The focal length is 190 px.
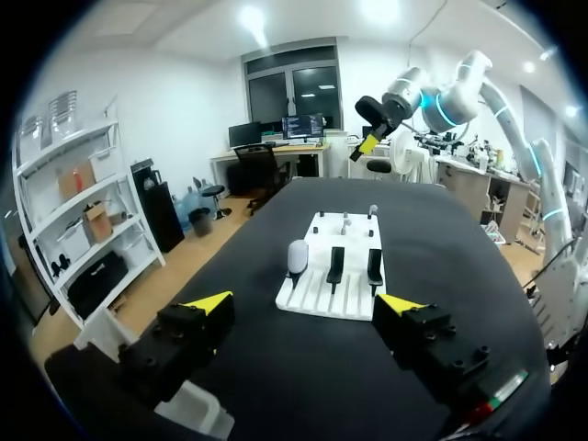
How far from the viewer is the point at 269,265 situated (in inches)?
13.57

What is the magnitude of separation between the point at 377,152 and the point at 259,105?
2.128m

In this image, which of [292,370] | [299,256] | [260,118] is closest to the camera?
[292,370]

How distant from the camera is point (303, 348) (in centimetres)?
19.5

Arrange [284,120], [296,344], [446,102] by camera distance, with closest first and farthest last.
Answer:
[296,344]
[446,102]
[284,120]

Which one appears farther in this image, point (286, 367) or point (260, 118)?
point (260, 118)

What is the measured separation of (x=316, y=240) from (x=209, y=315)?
32.8cm

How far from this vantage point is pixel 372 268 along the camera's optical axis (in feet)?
0.907

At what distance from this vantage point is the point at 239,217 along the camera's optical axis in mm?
2301

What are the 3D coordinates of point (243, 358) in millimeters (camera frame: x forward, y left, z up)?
(183, 70, -161)

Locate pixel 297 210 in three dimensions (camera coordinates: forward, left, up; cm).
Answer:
(54.5, 1.5, 3.9)

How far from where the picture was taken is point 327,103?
99.84 inches

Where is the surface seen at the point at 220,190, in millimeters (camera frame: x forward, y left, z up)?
(2271, 1034, 431)

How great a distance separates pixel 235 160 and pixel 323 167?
143.3 centimetres

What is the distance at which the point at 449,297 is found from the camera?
0.722 ft

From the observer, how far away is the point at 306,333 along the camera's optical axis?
21.5 cm

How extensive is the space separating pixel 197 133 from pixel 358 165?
7.478 feet

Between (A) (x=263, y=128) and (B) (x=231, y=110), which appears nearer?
(B) (x=231, y=110)

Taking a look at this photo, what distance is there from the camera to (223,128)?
103.76 inches

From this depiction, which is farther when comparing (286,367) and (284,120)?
(284,120)

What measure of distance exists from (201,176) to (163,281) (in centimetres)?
160.6

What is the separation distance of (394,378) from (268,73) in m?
3.665

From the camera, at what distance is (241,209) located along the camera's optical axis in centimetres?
251.6
